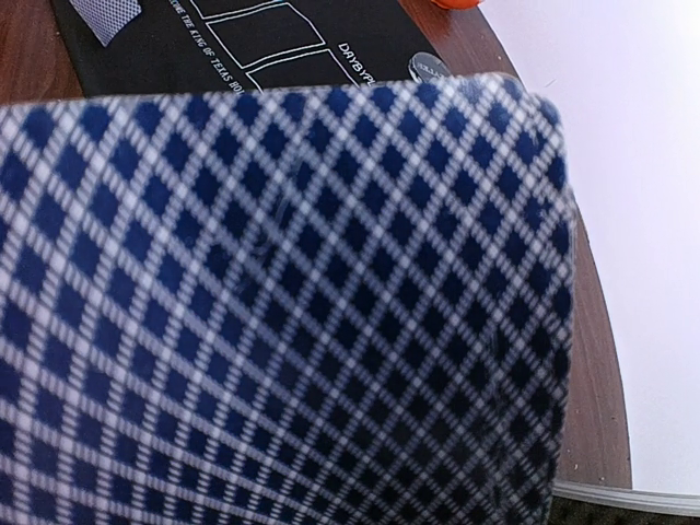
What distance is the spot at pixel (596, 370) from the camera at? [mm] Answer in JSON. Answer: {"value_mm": 395}
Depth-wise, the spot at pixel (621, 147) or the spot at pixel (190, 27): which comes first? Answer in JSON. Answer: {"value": "spot at pixel (190, 27)"}
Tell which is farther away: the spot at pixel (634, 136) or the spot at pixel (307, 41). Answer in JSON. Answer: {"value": "spot at pixel (634, 136)"}
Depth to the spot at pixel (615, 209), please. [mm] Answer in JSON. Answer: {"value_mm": 434}
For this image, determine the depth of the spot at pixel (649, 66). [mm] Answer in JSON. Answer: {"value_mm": 343}
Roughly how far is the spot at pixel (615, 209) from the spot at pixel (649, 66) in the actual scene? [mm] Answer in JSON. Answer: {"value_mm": 214}
